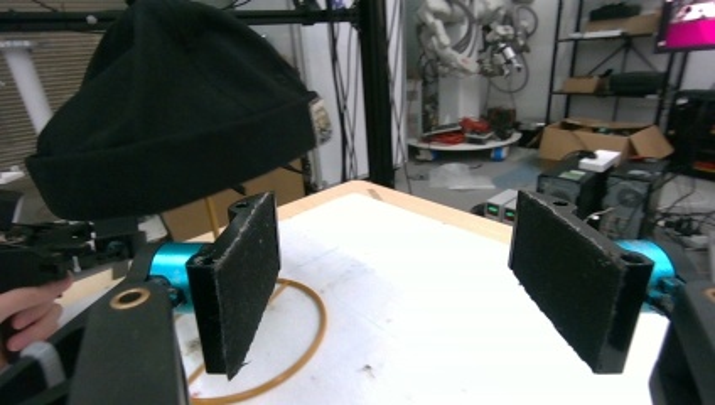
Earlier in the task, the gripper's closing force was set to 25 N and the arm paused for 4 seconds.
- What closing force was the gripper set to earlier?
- 25 N
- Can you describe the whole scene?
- A gripper with two black pads is held over a white tabletop with a wooden edge, and a black knitted hat hangs at the upper left above a thin tan hoop. Part of a person's hand shows at the left edge. Behind the table is a cluttered workshop or lab with a white robot arm, cardboard boxes, shelves and computer equipment.
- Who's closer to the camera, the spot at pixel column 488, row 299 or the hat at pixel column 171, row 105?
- The hat at pixel column 171, row 105
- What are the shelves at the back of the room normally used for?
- They are normally used for storing things.
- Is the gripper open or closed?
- It is open.
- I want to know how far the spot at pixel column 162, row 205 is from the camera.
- 0.6 feet
